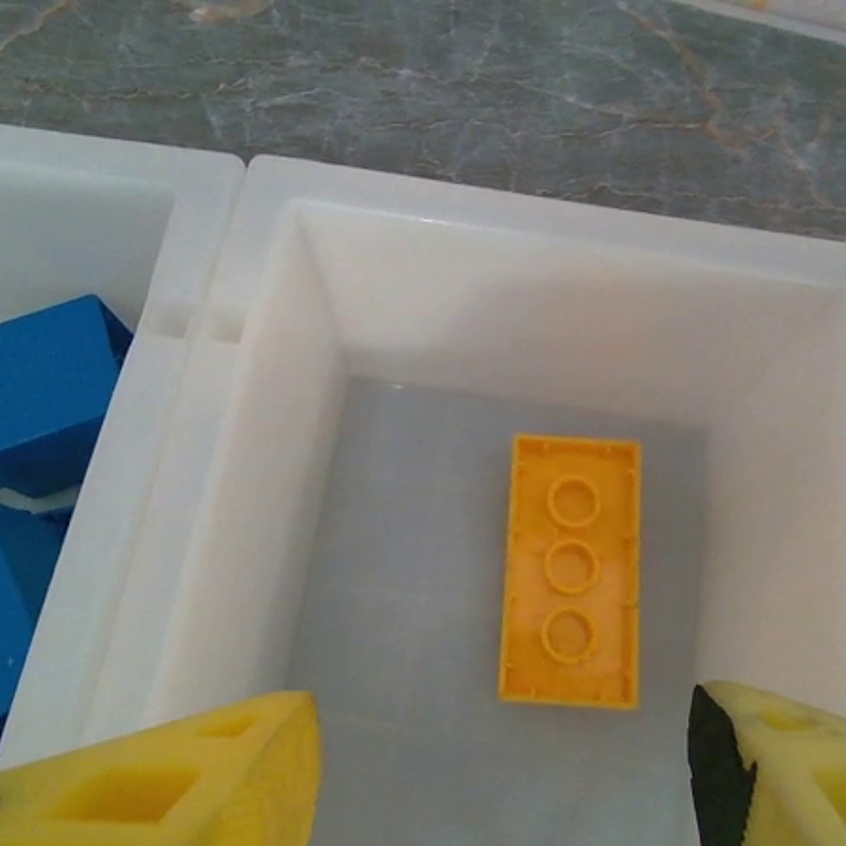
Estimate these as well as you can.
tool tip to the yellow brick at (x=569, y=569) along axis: 7.1 cm
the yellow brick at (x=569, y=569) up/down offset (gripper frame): Down: 2.5 cm
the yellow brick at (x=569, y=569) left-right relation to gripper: Right
